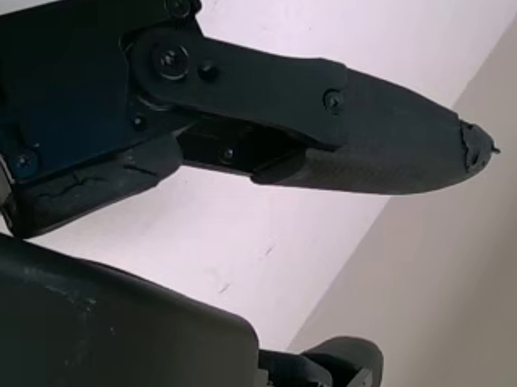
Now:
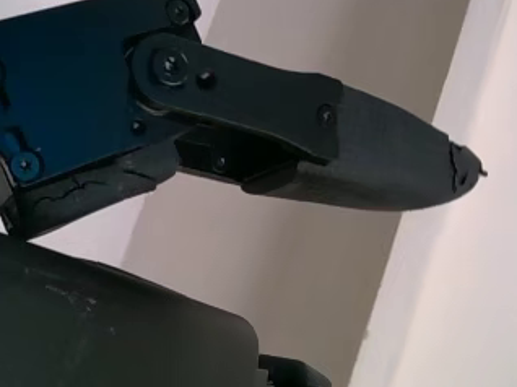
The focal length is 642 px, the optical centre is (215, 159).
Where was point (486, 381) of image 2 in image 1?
out of view
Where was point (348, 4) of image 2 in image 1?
[505, 256]
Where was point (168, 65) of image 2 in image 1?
on the gripper
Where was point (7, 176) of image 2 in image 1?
on the gripper
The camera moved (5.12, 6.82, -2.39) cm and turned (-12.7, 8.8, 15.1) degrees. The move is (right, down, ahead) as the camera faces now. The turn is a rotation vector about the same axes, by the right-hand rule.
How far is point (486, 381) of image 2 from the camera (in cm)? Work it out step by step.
Match in image 1: out of view, so can't triangulate
Estimated depth: about 86.1 cm
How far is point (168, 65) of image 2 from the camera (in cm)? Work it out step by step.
Match in image 1: it moves with the camera, so can't triangulate
Estimated depth: about 8.4 cm
